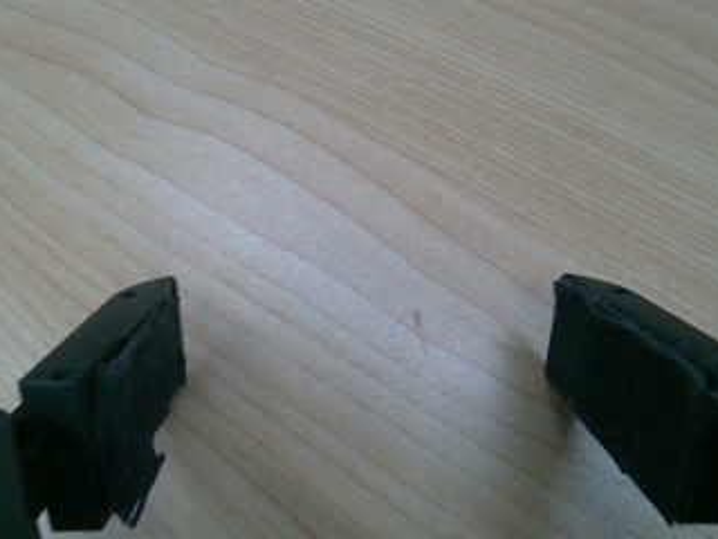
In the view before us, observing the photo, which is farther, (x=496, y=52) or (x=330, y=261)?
(x=496, y=52)

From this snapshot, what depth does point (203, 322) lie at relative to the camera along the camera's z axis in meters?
0.106

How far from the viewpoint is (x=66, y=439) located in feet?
0.173

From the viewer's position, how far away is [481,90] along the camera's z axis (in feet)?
0.487

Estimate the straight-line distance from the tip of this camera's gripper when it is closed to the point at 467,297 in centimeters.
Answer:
2.4

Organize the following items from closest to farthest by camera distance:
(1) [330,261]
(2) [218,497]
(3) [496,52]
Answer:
(2) [218,497] < (1) [330,261] < (3) [496,52]

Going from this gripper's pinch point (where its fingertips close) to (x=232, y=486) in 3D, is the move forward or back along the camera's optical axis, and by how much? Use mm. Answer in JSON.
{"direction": "back", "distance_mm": 22}

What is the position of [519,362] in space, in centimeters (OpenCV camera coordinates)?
(3.4, 2.0, 10.7)

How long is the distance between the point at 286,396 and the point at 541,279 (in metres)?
0.065

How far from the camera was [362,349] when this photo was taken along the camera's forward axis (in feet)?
0.348

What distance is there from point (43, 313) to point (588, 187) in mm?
138

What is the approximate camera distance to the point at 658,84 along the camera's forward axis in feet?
0.509

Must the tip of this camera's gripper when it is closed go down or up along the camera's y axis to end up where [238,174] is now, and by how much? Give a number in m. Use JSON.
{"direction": "up", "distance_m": 0.032}

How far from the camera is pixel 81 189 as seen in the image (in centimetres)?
12.1

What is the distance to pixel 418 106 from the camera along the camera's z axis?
0.143 m

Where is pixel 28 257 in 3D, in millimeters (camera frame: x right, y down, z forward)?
(-79, -3, 110)

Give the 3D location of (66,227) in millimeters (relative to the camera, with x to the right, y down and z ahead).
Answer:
(-72, -10, 115)

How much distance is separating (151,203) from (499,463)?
0.327 ft

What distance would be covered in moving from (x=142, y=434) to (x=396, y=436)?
5.1 centimetres

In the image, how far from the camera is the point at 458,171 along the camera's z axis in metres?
0.132

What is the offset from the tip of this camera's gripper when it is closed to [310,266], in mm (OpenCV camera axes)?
(-12, -7, 2)

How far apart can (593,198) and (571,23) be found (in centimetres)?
7.4

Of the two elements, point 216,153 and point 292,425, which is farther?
point 216,153

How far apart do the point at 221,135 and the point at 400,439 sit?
0.091 meters

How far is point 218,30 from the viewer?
15.5cm

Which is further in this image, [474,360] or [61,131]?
[61,131]

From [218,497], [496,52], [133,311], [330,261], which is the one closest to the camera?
[133,311]
